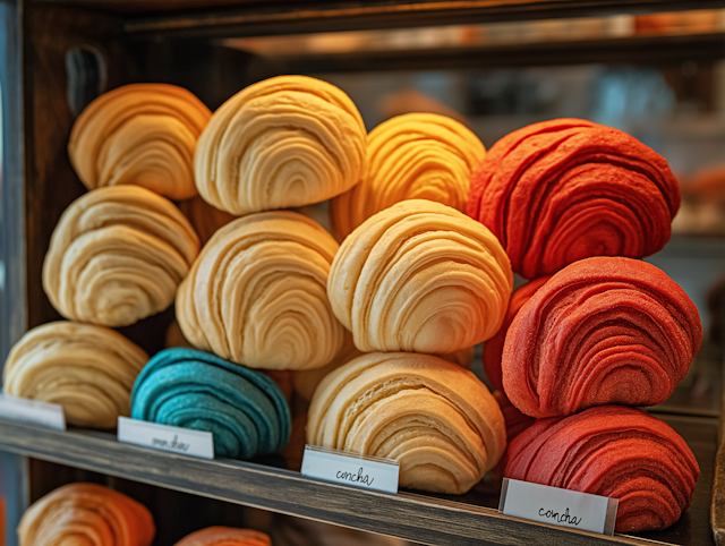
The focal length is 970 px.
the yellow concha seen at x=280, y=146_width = 105 millimetres
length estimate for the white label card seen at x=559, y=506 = 60 millimetres
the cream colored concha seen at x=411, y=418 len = 109 millimetres
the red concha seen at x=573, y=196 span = 117 millimetres
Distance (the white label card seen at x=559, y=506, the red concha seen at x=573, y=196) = 170 millimetres
